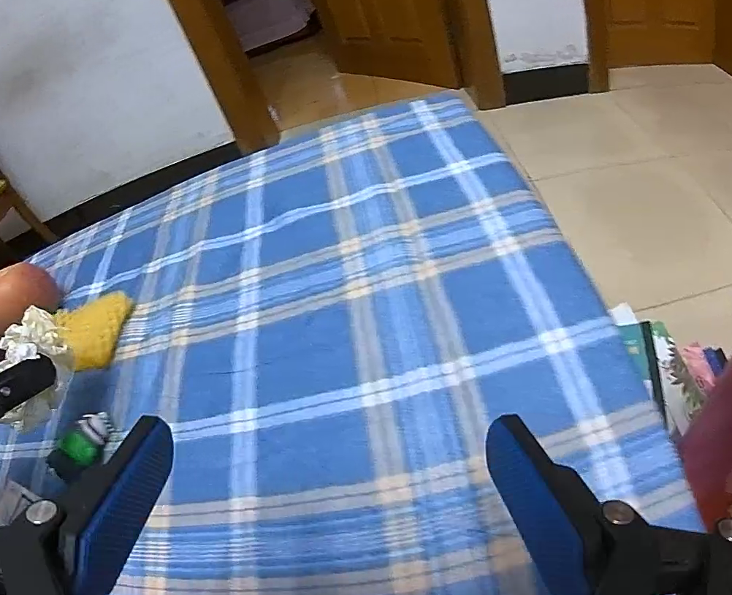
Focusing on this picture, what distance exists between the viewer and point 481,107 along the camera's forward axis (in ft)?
4.841

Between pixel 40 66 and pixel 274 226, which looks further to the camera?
pixel 40 66

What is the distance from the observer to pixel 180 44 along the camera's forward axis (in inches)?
48.48

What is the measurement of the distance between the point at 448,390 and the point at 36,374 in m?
0.199

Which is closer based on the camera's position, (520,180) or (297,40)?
(520,180)

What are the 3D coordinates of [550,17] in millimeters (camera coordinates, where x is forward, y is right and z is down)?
(1212, 646, -940)

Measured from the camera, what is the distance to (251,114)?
1.471 m

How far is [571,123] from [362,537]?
4.855 ft

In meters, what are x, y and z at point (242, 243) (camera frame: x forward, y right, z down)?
(0.305, -0.086, -0.038)

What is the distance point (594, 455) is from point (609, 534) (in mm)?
98

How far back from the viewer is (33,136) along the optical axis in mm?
1350

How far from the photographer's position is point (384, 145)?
1.112 ft

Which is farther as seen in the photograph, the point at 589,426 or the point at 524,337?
the point at 524,337

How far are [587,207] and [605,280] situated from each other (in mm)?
255

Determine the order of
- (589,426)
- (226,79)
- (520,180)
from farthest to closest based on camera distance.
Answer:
(226,79) → (520,180) → (589,426)

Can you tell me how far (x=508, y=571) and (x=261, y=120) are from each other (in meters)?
1.680

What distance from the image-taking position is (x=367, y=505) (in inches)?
6.51

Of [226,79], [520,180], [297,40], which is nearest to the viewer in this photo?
[520,180]

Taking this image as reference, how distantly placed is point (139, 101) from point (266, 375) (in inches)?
61.32

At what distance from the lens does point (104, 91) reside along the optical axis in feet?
4.252

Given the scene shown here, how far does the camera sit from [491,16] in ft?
4.000

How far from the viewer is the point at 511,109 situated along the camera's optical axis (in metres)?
1.429

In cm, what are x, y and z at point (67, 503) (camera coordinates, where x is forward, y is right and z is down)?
(6.7, -5.8, 4.1)
